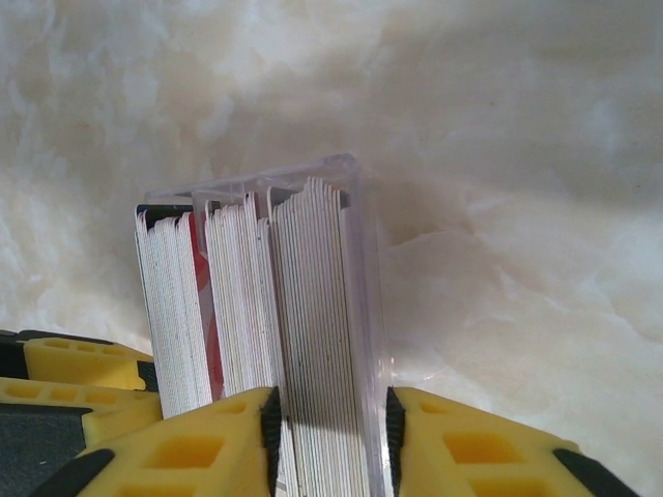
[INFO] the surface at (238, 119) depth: 18.9 cm
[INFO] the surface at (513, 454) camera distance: 6.3 cm
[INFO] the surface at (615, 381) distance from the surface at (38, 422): 18.6 cm
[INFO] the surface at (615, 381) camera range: 13.5 cm
